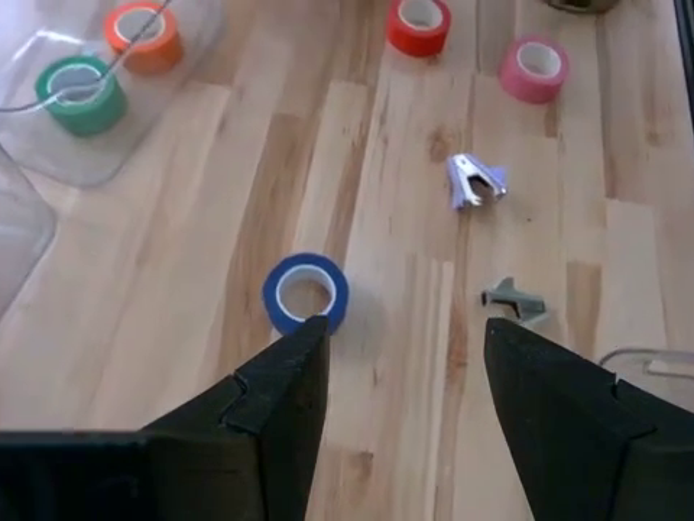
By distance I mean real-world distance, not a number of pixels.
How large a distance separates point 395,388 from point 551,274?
0.161 m

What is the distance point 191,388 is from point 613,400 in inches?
12.22

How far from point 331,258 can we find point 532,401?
0.975 feet

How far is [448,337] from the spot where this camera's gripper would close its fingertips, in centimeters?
25.5

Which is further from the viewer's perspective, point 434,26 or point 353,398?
point 434,26

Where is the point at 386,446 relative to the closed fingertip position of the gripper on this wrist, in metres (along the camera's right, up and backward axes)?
(0.013, -0.109, -0.212)

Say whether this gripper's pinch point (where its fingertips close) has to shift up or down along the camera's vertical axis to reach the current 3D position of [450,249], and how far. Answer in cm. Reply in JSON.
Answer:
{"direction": "up", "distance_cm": 2.9}

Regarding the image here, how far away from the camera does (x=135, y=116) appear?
0.416 metres

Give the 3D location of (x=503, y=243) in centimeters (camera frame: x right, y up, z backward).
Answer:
(13.1, 1.4, -38.7)

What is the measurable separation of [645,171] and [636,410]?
0.445m

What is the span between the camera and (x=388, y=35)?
46.6cm

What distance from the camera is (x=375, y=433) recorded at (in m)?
0.324

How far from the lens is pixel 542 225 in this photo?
0.395 metres

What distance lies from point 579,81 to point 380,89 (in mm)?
204

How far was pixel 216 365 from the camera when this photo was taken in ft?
1.105

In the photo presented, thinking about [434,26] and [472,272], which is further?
[434,26]

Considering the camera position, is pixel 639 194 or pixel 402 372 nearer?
pixel 402 372

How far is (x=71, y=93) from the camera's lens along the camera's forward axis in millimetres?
393

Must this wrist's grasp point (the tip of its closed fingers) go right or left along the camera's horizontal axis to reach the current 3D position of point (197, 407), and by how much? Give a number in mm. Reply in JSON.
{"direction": "left", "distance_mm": 35}

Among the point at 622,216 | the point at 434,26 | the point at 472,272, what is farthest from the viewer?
the point at 434,26

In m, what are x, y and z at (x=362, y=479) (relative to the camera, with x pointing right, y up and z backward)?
(0.010, -0.147, -0.312)

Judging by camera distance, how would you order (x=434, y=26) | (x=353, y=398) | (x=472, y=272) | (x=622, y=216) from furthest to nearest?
(x=434, y=26), (x=622, y=216), (x=472, y=272), (x=353, y=398)

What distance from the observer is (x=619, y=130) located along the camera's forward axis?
0.440m

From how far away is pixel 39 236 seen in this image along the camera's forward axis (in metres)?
0.368

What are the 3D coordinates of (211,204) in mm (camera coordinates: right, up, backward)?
(-110, 45, -387)

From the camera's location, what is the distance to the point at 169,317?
0.349 metres

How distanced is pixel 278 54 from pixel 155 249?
0.735 feet
